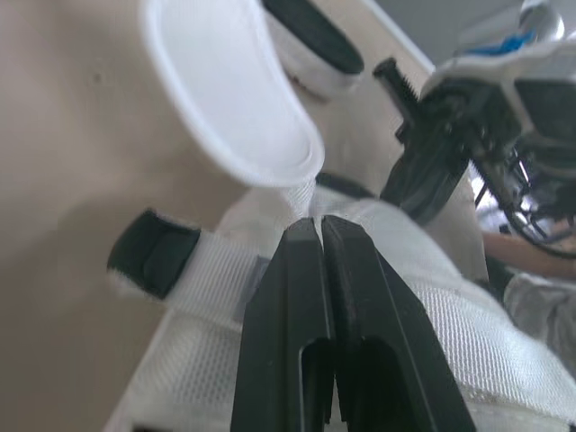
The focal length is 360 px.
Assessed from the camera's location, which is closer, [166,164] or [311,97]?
[166,164]

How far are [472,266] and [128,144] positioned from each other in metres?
0.30

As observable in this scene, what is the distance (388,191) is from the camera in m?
0.19

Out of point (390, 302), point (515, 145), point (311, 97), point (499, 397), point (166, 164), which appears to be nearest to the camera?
point (390, 302)

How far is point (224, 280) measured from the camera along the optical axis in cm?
9.0

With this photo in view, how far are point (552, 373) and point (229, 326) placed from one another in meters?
0.09

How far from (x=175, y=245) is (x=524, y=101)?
180 millimetres

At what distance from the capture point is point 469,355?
9.0 centimetres

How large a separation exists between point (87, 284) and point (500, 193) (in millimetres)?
214

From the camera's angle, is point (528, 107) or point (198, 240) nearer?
point (198, 240)

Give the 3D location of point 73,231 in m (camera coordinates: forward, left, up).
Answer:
(0.108, 0.067, -0.005)

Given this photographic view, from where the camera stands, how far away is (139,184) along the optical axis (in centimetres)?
13.1

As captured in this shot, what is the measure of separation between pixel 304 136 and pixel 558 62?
119 millimetres

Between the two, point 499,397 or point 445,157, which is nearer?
point 499,397

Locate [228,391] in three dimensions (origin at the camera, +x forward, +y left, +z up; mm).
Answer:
(75, 13, -38)

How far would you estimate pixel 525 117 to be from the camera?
180 millimetres

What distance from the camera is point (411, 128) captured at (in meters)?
0.22

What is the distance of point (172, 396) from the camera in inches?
2.93

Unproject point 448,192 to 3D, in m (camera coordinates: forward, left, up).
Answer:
(0.196, -0.087, 0.013)

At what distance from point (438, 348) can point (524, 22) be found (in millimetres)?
250

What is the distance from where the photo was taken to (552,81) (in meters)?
0.16

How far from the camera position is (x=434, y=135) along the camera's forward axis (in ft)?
0.67

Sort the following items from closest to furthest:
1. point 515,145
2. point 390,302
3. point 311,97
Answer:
point 390,302 < point 515,145 < point 311,97
